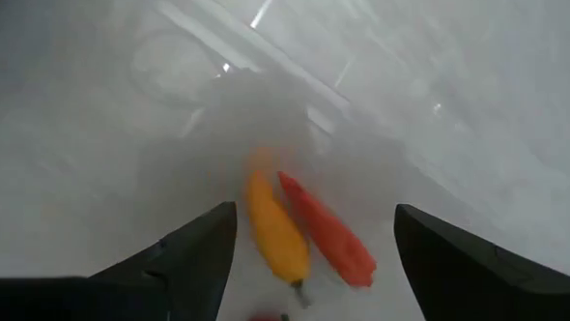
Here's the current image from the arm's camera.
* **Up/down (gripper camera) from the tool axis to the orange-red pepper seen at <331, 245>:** down
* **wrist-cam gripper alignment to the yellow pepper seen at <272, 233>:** left 0.6 inches / down 0.3 inches
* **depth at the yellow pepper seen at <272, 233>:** 4.4 inches
